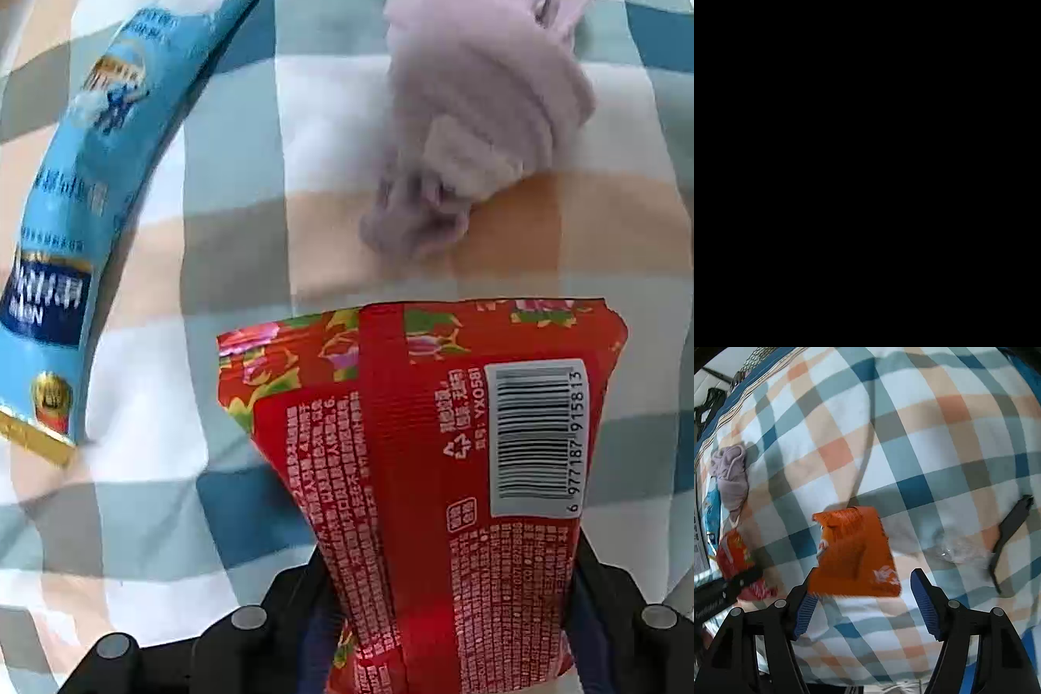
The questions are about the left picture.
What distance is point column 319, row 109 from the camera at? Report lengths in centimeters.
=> 13.4 cm.
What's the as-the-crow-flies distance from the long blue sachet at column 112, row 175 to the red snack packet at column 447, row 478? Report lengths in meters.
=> 0.130 m.
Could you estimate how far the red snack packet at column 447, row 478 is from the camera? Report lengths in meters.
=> 0.077 m.
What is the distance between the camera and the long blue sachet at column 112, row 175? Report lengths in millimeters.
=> 130 mm.
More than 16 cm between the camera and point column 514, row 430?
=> No.
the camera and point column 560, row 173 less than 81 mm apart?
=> No.
